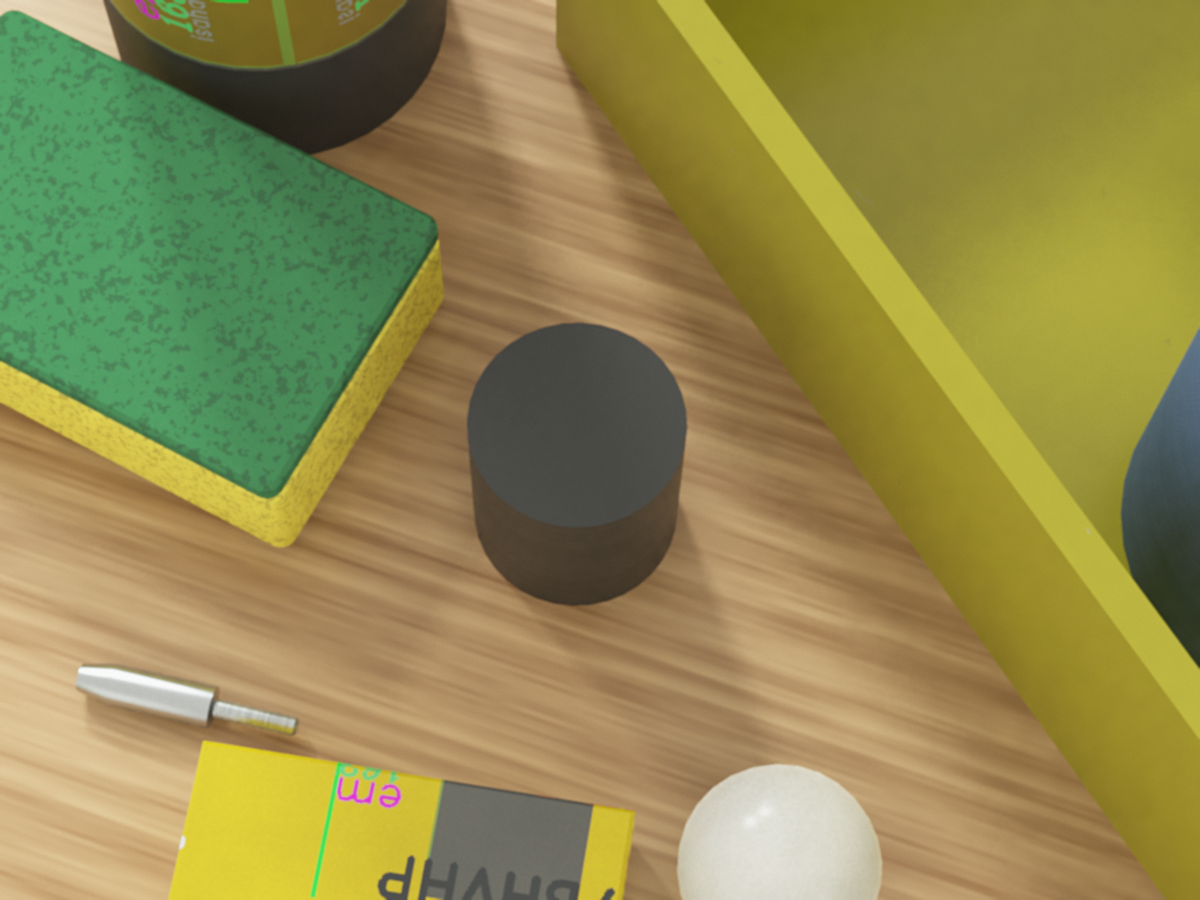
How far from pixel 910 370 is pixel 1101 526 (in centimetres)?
8.0

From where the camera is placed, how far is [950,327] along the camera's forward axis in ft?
1.982

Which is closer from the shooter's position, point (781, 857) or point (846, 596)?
point (781, 857)

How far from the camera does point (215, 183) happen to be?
577mm

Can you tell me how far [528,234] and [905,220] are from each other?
8.3 centimetres

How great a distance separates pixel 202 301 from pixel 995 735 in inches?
7.31

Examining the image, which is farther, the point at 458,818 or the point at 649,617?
the point at 649,617

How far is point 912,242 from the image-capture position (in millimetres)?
611

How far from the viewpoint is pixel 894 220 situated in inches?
24.14

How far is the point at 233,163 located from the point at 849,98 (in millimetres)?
141

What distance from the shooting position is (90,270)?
56.9 cm

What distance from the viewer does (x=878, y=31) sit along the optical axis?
2.068 ft

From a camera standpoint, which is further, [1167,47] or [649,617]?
[1167,47]

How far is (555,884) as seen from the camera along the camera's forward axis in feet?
1.752

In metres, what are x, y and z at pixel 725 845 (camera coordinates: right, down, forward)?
(0.024, 0.075, 0.528)

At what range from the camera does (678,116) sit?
22.72 inches

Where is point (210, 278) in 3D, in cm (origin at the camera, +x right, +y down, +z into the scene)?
(-8.0, -3.5, 56.9)
